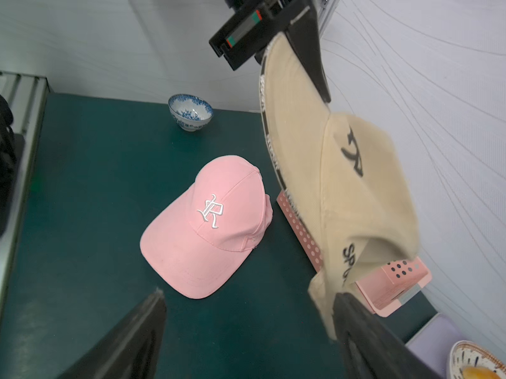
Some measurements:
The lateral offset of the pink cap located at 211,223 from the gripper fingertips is 6 cm to the left.
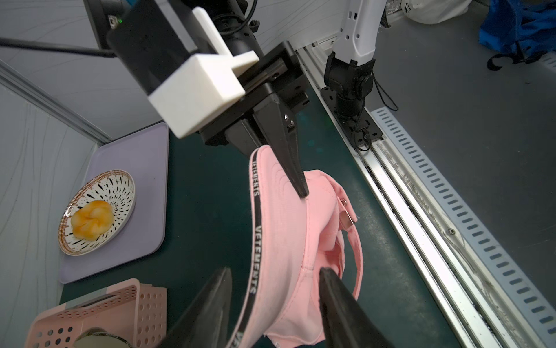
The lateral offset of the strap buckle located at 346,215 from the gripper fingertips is 9 cm to the right.
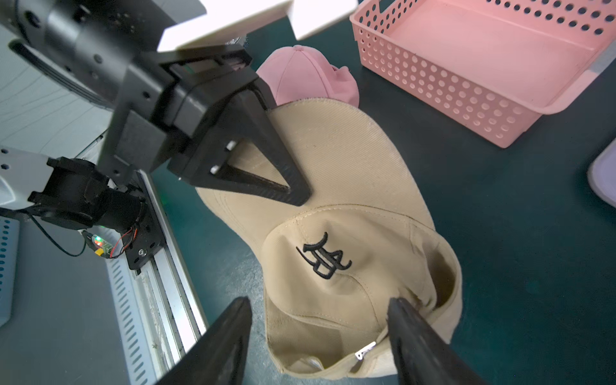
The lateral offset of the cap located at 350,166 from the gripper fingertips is 2 cm to the right.
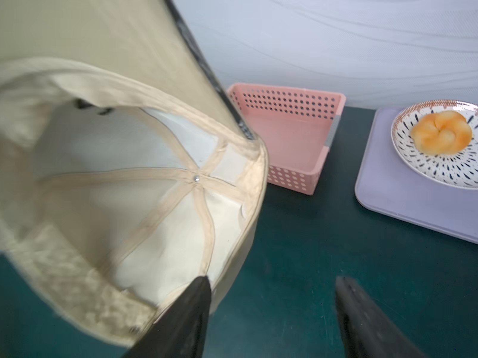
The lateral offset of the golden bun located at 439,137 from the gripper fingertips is 32 cm to the right.
